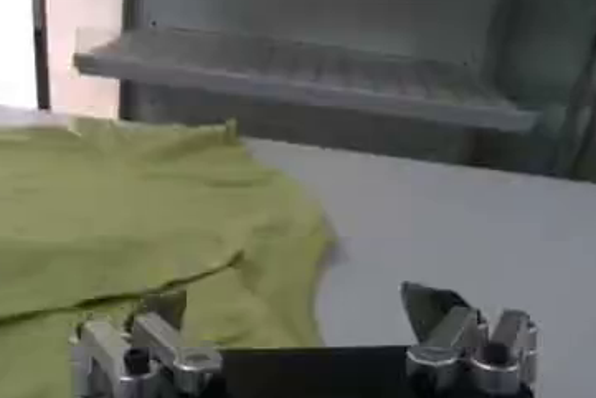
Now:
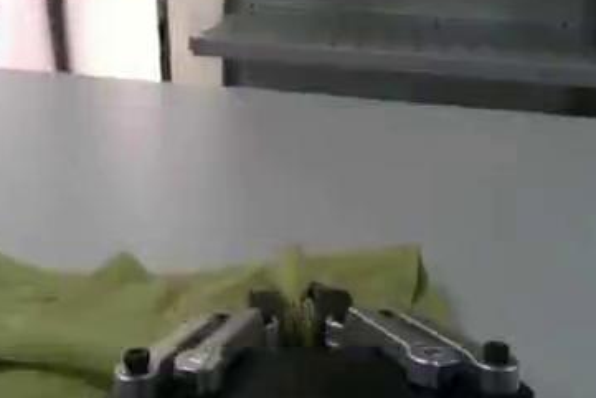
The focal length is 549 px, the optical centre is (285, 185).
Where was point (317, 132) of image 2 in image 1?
[162, 176]
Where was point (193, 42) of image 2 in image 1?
[79, 59]
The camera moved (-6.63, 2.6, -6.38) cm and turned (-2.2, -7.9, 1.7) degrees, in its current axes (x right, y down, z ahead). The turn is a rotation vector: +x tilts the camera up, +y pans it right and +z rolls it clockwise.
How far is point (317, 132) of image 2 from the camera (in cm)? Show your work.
Match in image 1: (162, 176)
Lens distortion: small
Corrected for the turn = (162, 176) rotated by (2.2, 7.9, -1.7) degrees = (239, 158)
Shift in x = 239 − 317 = -78 px
Pixels from centre = 239 − 285 = -46 px
Depth = (focal length × move right − pixels from centre × move ahead) / shift = (549 × (-6.63) − (-46) × (-6.38)) / (-78) = (-3639.87 − 293.48) / (-78) = -3933.35 / (-78) = 50.4 cm
